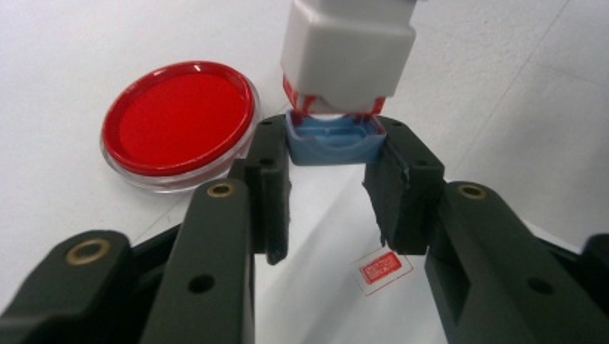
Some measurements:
the grey block at column 347, row 48 range from camera	8.1 cm
point column 107, row 128 range from camera	15.7 cm
point column 345, row 239 range from camera	13.1 cm
point column 6, row 181 range from camera	16.4 cm
point column 461, row 237 range from camera	6.3 cm
point column 197, row 70 range from camera	18.0 cm
farther from viewpoint point column 377, row 54 vs point column 593, row 70	point column 593, row 70
